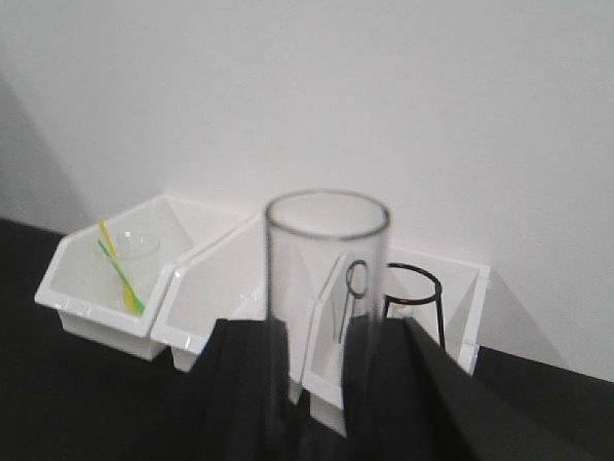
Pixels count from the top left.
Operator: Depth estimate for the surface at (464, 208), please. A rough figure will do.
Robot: 61 cm
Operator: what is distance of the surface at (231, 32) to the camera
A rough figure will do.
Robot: 64 cm
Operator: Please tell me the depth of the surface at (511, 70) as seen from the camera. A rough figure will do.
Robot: 54 cm
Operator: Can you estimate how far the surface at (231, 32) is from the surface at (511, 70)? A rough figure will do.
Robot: 34 cm
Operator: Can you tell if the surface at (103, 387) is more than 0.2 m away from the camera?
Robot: yes
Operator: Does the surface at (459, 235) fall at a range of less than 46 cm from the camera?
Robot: no
